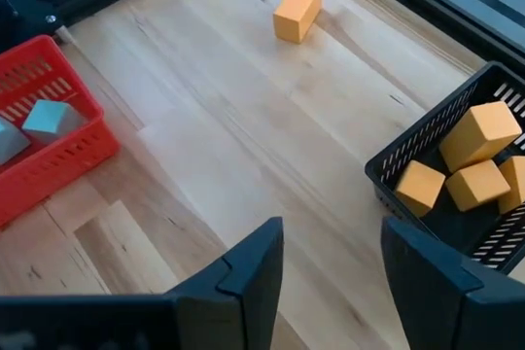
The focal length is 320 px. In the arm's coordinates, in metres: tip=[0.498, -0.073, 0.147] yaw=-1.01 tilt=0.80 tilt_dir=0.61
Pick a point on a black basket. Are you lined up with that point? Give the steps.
Black basket: pixel (493, 237)
Spot straight below the gripper: (329, 282)
Gap right in the picture ≈ 0.131 m
Gap up in the picture ≈ 0.031 m
Picture right, in the arm's axes = (cos(yaw), sin(yaw)) = (cos(-1.01), sin(-1.01)) = (0.532, -0.847)
Picture up, in the arm's axes = (-sin(yaw), cos(yaw)) = (0.847, 0.532)
Move = gap right × picture right + gap up × picture up = 0.131 × (0.532, -0.847) + 0.031 × (0.847, 0.532) = (0.096, -0.094) m
New position = tip + move = (0.498, -0.073) + (0.096, -0.094) = (0.594, -0.167) m
Length of the move = √(0.096² + (-0.094)²) = 0.134 m
Lined up (within 0.02 m)? 0.134 ≥ 0.02, so no
